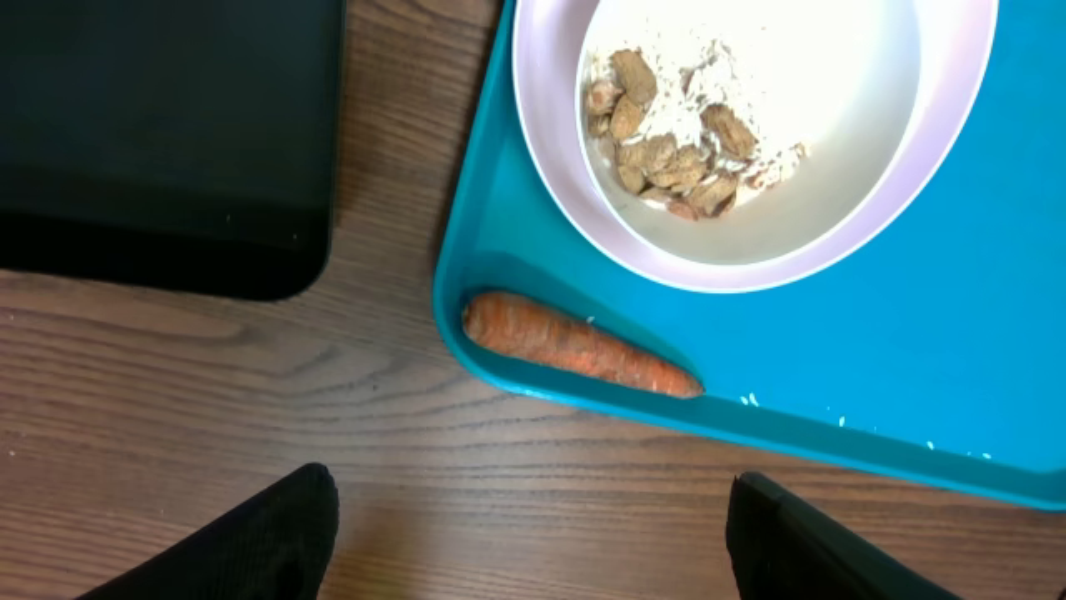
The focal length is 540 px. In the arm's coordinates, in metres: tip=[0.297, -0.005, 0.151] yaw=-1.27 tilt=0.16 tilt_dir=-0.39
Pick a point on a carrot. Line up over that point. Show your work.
Carrot: pixel (517, 327)
Going straight down, the gripper lands at: (496, 262)
Offset right in the picture ≈ 0.007 m
Offset up in the picture ≈ -0.021 m
Picture right, in the arm's axes = (cos(yaw), sin(yaw)) = (cos(-1.27), sin(-1.27)) = (0.296, -0.955)
Picture up, in the arm's axes = (-sin(yaw), cos(yaw)) = (0.955, 0.296)
Move = offset right × picture right + offset up × picture up = 0.007 × (0.296, -0.955) + (-0.021) × (0.955, 0.296) = (-0.018, -0.013) m
Goal = tip + move = (0.297, -0.005) + (-0.018, -0.013) = (0.279, -0.018) m
Length of the move = √((-0.018)² + (-0.013)²) = 0.022 m
Lined up already (within 0.02 m)? 0.022 ≥ 0.02, so no
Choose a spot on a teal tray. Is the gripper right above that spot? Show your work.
Teal tray: pixel (893, 355)
Going straight down, the gripper lands at: (496, 262)
Offset right in the picture ≈ 0.207 m
Offset up in the picture ≈ -0.054 m
Picture right, in the arm's axes = (cos(yaw), sin(yaw)) = (cos(-1.27), sin(-1.27)) = (0.296, -0.955)
Picture up, in the arm's axes = (-sin(yaw), cos(yaw)) = (0.955, 0.296)
Move = offset right × picture right + offset up × picture up = 0.207 × (0.296, -0.955) + (-0.054) × (0.955, 0.296) = (0.010, -0.214) m
Goal = tip + move = (0.297, -0.005) + (0.010, -0.214) = (0.307, -0.219) m
Length of the move = √(0.010² + (-0.214)²) = 0.214 m
Lined up (within 0.02 m)? 0.214 ≥ 0.02, so no
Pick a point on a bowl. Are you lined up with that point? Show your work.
Bowl: pixel (950, 25)
Going straight down, the gripper lands at: (496, 262)
Offset right in the picture ≈ 0.178 m
Offset up in the picture ≈ 0.099 m
Picture right, in the arm's axes = (cos(yaw), sin(yaw)) = (cos(-1.27), sin(-1.27)) = (0.296, -0.955)
Picture up, in the arm's axes = (-sin(yaw), cos(yaw)) = (0.955, 0.296)
Move = offset right × picture right + offset up × picture up = 0.178 × (0.296, -0.955) + 0.099 × (0.955, 0.296) = (0.147, -0.141) m
Goal = tip + move = (0.297, -0.005) + (0.147, -0.141) = (0.444, -0.146) m
Length of the move = √(0.147² + (-0.141)²) = 0.204 m
Lined up (within 0.02 m)? 0.204 ≥ 0.02, so no
